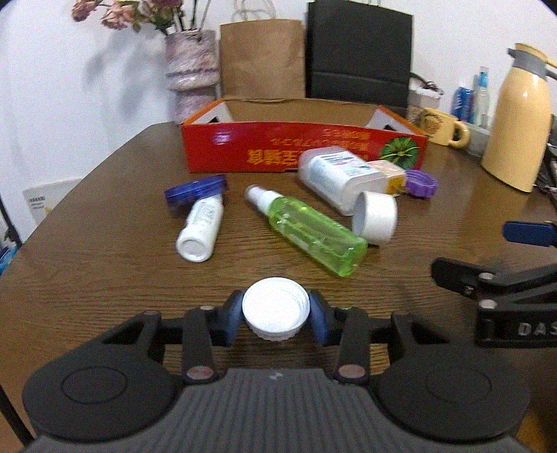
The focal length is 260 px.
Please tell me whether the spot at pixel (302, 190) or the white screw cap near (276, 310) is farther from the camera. spot at pixel (302, 190)
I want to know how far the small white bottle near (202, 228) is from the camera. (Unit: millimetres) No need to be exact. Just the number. 195
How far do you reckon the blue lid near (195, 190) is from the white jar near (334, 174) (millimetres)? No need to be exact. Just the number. 133
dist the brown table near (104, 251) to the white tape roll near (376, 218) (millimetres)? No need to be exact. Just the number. 245
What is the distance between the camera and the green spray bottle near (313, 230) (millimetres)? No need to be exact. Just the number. 195
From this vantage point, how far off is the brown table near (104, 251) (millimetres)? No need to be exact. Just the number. 210
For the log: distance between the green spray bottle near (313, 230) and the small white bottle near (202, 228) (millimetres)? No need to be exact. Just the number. 85
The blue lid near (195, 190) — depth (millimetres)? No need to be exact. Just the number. 225
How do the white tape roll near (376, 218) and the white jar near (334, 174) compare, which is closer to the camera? white tape roll
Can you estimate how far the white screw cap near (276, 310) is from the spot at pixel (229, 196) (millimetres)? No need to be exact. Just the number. 178
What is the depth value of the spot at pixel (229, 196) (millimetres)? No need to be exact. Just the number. 287
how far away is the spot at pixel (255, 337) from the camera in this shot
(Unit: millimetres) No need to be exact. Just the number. 151
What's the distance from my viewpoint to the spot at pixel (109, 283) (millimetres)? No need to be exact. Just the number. 179
